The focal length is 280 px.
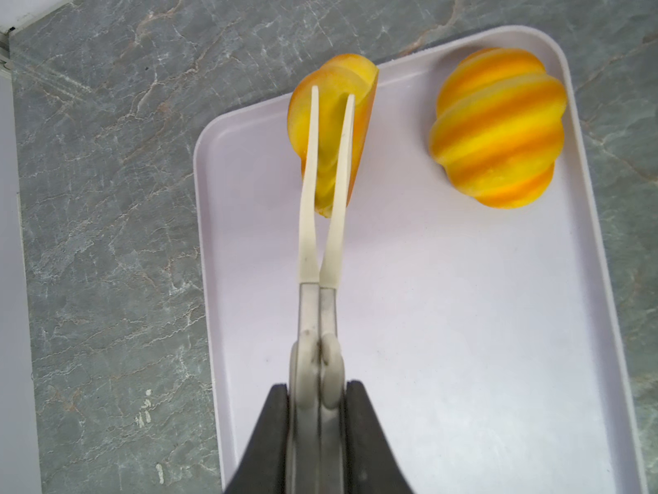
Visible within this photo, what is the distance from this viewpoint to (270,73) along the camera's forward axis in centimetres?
23.4

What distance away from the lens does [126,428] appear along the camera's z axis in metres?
0.262

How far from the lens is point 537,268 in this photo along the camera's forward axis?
187 mm

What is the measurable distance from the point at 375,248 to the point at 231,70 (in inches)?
7.75

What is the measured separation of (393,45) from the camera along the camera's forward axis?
211 millimetres

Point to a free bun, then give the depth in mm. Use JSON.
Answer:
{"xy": [499, 129], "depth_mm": 154}

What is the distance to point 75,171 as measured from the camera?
285mm

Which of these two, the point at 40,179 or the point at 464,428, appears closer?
the point at 464,428

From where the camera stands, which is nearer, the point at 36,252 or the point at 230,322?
the point at 230,322

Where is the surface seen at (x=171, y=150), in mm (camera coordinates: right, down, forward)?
(-152, -87, 256)

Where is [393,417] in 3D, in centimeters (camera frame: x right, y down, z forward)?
(4.5, 11.4, 20.4)

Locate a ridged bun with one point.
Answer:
(331, 141)

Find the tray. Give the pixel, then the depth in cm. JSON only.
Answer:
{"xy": [424, 320], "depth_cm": 20.0}

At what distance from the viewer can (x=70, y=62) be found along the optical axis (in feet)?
0.953

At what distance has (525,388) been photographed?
0.187 meters

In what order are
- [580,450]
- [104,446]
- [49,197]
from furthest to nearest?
[49,197] → [104,446] → [580,450]

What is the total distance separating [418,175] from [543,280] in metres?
0.100

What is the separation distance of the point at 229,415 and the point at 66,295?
0.736 ft

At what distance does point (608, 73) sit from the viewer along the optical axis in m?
0.184

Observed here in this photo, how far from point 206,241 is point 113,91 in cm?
19.5
